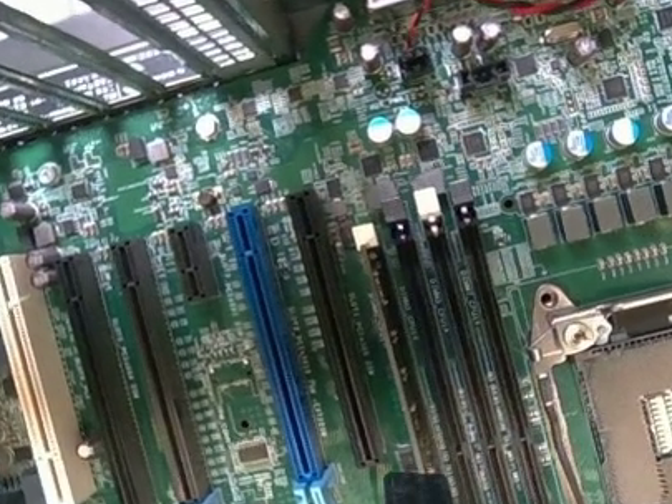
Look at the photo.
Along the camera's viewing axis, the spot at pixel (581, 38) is 19.0 cm out.
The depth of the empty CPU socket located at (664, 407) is 20.2 cm.
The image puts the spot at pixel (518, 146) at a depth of 20.6 cm.
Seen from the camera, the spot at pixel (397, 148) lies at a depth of 21.2 cm.
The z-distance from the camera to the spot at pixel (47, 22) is 14.9 cm.
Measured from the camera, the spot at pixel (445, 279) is 20.6 cm away.
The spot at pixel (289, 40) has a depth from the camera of 21.3 cm.
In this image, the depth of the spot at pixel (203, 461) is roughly 22.5 cm.
